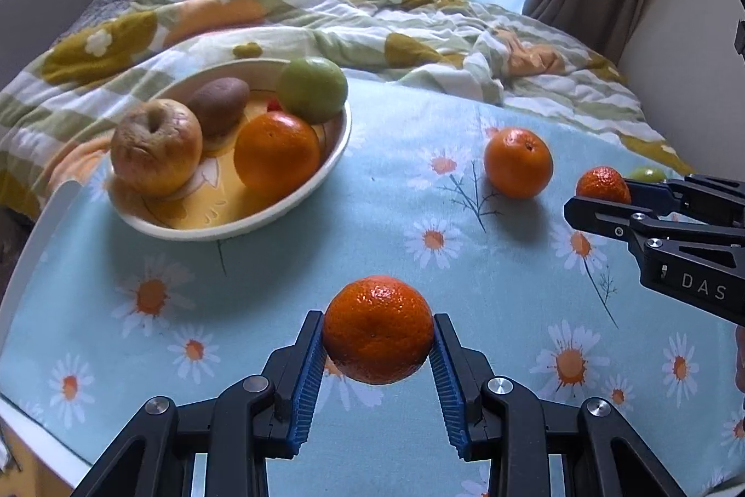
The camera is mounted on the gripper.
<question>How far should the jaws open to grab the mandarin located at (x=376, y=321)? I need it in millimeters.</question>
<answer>34 mm</answer>
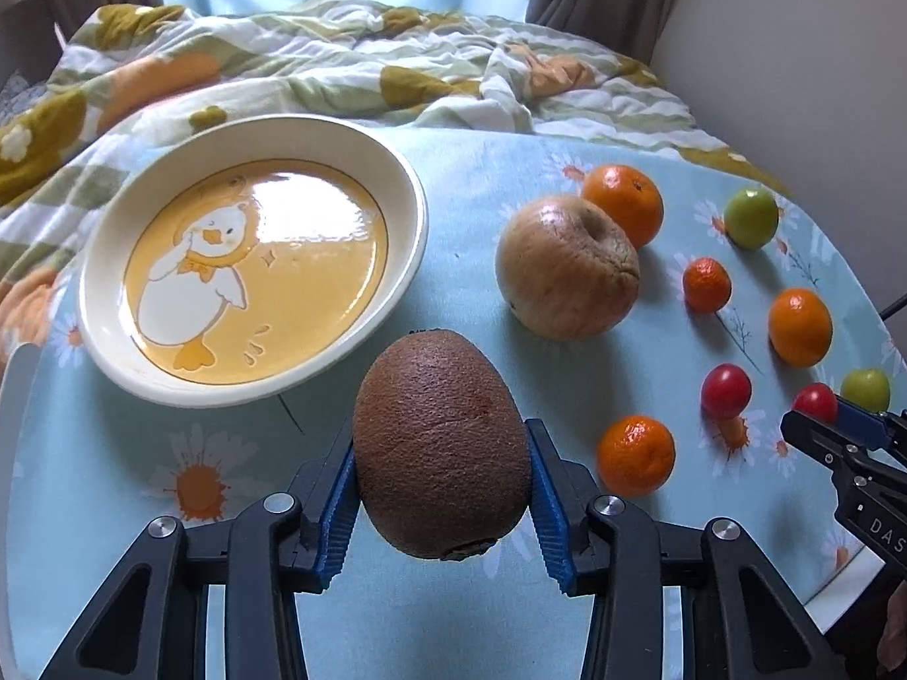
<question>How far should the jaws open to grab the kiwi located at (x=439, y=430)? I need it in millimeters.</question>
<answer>44 mm</answer>
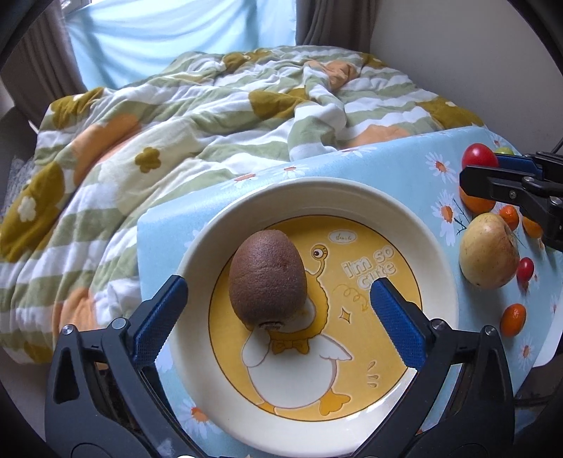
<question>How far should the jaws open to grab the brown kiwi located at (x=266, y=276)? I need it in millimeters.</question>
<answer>47 mm</answer>
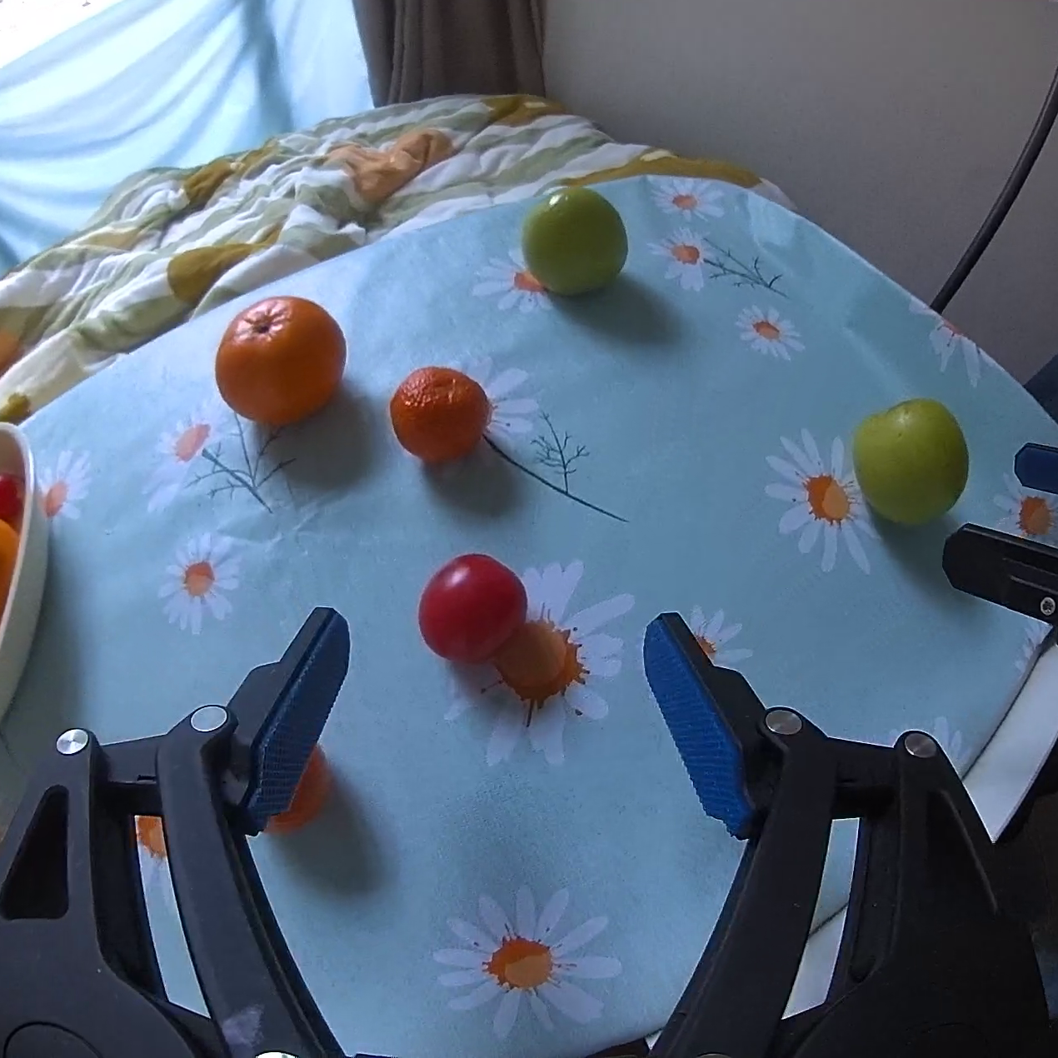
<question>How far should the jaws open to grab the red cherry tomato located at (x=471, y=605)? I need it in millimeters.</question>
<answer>33 mm</answer>
